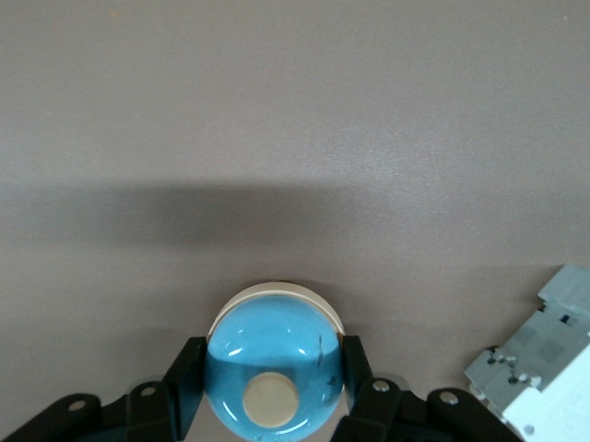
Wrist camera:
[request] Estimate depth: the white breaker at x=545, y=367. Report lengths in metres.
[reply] 0.144 m
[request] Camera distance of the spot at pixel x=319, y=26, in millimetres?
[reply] 161 mm
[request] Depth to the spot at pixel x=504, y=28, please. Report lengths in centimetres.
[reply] 15.9 cm
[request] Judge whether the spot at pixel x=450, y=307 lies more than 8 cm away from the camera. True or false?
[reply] true
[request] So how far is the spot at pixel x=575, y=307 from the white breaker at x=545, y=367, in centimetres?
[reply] 2.9 cm
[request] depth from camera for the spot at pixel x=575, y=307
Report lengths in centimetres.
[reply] 14.8 cm
